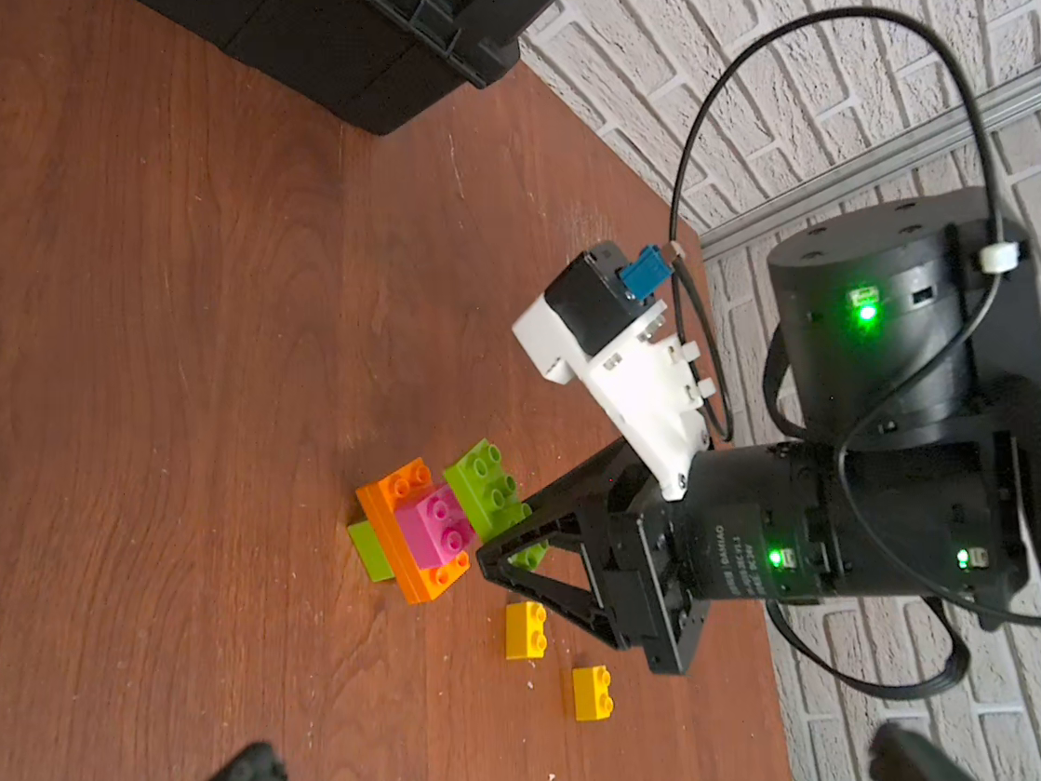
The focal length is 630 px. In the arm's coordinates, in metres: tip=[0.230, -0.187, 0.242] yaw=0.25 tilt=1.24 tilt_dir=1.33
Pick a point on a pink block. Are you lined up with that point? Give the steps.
Pink block: pixel (431, 521)
Where the gripper would land if it went straight down: (42, 771)
Gap right in the picture ≈ 0.110 m
Gap up in the picture ≈ 0.104 m
Picture right, in the arm's axes = (cos(yaw), sin(yaw)) = (cos(0.25), sin(0.25)) = (0.969, 0.247)
Picture up, in the arm's axes = (-sin(yaw), cos(yaw)) = (-0.247, 0.969)
Move = gap right × picture right + gap up × picture up = 0.110 × (0.969, 0.247) + 0.104 × (-0.247, 0.969) = (0.081, 0.128) m
Goal = tip + move = (0.230, -0.187) + (0.081, 0.128) = (0.311, -0.059) m
Distance to move = √(0.081² + 0.128²) = 0.151 m
Lined up (within 0.02 m)? 0.151 ≥ 0.02, so no
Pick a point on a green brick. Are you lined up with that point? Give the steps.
Green brick: pixel (363, 533)
Where the gripper would land if it went straight down: (42, 771)
Gap right in the picture ≈ 0.102 m
Gap up in the picture ≈ 0.104 m
Picture right, in the arm's axes = (cos(yaw), sin(yaw)) = (cos(0.25), sin(0.25)) = (0.969, 0.247)
Picture up, in the arm's axes = (-sin(yaw), cos(yaw)) = (-0.247, 0.969)
Move = gap right × picture right + gap up × picture up = 0.102 × (0.969, 0.247) + 0.104 × (-0.247, 0.969) = (0.073, 0.126) m
Goal = tip + move = (0.230, -0.187) + (0.073, 0.126) = (0.303, -0.061) m
Distance to move = √(0.073² + 0.126²) = 0.146 m
Lined up (within 0.02 m)? 0.146 ≥ 0.02, so no
